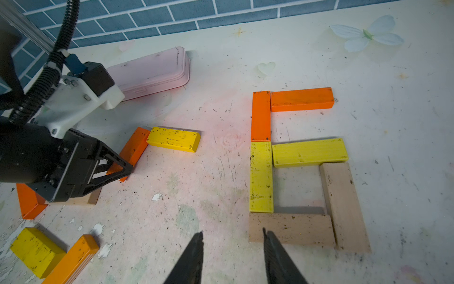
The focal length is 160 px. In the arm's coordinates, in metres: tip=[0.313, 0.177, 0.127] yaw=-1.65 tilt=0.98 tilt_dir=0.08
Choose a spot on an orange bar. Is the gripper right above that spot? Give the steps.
Orange bar: at (312, 99)
Spot straight below the gripper: (249, 240)
Offset right in the picture ≈ 0.105 m
Offset up in the picture ≈ 0.178 m
Picture right, in the arm's axes = (cos(yaw), sin(yaw)) = (cos(-1.65), sin(-1.65)) = (-0.079, -0.997)
Picture up, in the arm's axes = (-sin(yaw), cos(yaw)) = (0.997, -0.079)
Move = offset right × picture right + offset up × picture up = 0.105 × (-0.079, -0.997) + 0.178 × (0.997, -0.079) = (0.169, -0.119) m
New position = tip + move = (0.313, 0.177) + (0.169, -0.119) = (0.482, 0.058) m
Length of the move = √(0.169² + (-0.119)²) = 0.207 m
Lined up (within 0.02 m)? 0.207 ≥ 0.02, so no
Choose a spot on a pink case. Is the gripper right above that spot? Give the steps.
Pink case: at (158, 72)
Spot straight below the gripper: (249, 240)
Offset right in the picture ≈ -0.166 m
Offset up in the picture ≈ 0.275 m
Picture right, in the arm's axes = (cos(yaw), sin(yaw)) = (cos(-1.65), sin(-1.65)) = (-0.079, -0.997)
Picture up, in the arm's axes = (-sin(yaw), cos(yaw)) = (0.997, -0.079)
Move = offset right × picture right + offset up × picture up = -0.166 × (-0.079, -0.997) + 0.275 × (0.997, -0.079) = (0.287, 0.144) m
New position = tip + move = (0.313, 0.177) + (0.287, 0.144) = (0.600, 0.321) m
Length of the move = √(0.287² + 0.144²) = 0.321 m
Lined up (within 0.02 m)? 0.321 ≥ 0.02, so no
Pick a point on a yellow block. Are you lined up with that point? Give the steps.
Yellow block: at (306, 153)
Spot straight below the gripper: (249, 240)
Offset right in the picture ≈ 0.080 m
Offset up in the picture ≈ 0.095 m
Picture right, in the arm's axes = (cos(yaw), sin(yaw)) = (cos(-1.65), sin(-1.65)) = (-0.079, -0.997)
Picture up, in the arm's axes = (-sin(yaw), cos(yaw)) = (0.997, -0.079)
Move = offset right × picture right + offset up × picture up = 0.080 × (-0.079, -0.997) + 0.095 × (0.997, -0.079) = (0.088, -0.087) m
New position = tip + move = (0.313, 0.177) + (0.088, -0.087) = (0.401, 0.090) m
Length of the move = √(0.088² + (-0.087)²) = 0.124 m
Lined up (within 0.02 m)? 0.124 ≥ 0.02, so no
